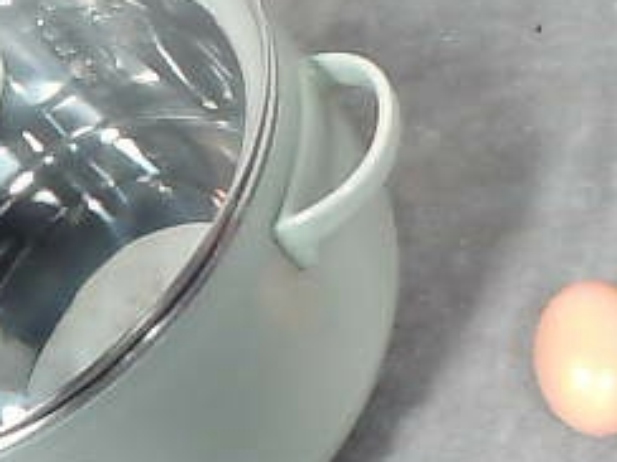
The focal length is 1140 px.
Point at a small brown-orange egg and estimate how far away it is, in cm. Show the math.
Position in the image: (595, 337)
Endpoints: (595, 281), (595, 435)
Size in the image = 435 - 281 = 154 px
Actual size ≈ 5.5 cm
Depth = focal length * actual size / size in the image = 1140 * 5.5 / 154 = 40.7 cm
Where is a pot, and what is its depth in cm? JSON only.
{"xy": [54, 337], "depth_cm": 51.0}
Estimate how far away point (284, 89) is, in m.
0.38
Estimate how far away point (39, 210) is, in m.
0.50
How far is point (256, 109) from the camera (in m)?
0.37
